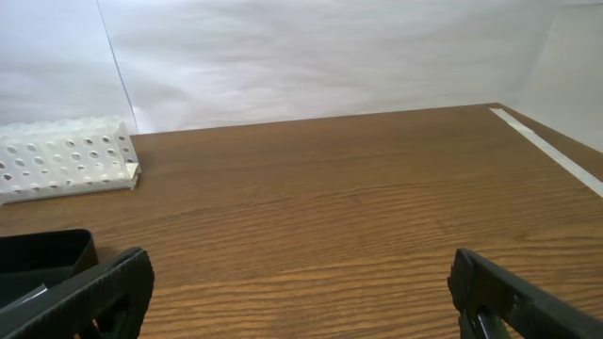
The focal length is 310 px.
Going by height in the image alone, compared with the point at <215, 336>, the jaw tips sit higher.
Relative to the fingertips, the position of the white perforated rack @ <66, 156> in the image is higher.
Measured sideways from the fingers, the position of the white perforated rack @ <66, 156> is 33 cm to the left.
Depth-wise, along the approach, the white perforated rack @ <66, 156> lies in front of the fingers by 26 cm.
